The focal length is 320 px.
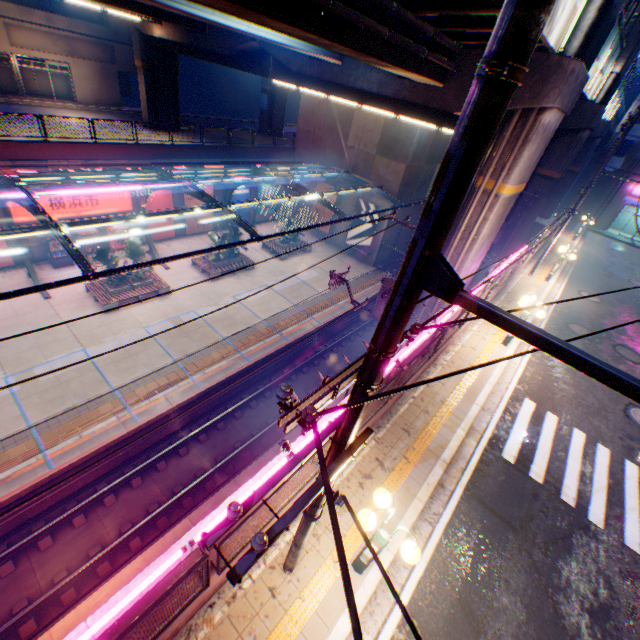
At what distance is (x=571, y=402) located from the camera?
450 inches

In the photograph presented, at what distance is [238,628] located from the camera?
16.6 ft

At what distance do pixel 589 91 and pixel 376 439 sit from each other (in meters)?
24.3

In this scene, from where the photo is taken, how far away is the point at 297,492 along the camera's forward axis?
19.0ft

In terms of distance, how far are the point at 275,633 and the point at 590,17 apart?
18.2 m

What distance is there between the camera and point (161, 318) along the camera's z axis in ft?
62.6

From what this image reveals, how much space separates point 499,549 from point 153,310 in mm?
19654

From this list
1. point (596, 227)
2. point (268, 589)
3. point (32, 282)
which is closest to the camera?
point (268, 589)

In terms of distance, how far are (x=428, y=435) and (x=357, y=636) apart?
8.25 metres

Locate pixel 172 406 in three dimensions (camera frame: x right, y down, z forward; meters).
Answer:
(-6.77, 3.97, 14.70)

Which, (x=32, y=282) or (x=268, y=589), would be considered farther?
(x=32, y=282)

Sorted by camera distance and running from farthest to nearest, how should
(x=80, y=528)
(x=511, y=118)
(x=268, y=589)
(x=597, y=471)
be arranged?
(x=511, y=118) > (x=80, y=528) > (x=597, y=471) > (x=268, y=589)

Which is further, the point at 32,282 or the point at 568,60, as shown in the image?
the point at 32,282

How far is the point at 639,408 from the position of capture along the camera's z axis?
11961mm

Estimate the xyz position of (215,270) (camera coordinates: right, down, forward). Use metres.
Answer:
(-7.70, -3.65, 23.59)

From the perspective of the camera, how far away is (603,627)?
6.24 metres

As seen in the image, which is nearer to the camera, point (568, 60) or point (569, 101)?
point (568, 60)

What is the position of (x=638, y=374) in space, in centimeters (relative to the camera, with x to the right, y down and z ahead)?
(1377, 236, 1384)

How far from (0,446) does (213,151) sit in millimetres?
22942

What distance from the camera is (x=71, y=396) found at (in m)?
14.0

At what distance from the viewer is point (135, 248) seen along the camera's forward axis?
19344 mm

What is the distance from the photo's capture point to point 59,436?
41.4 ft

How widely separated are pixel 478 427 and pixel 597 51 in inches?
576
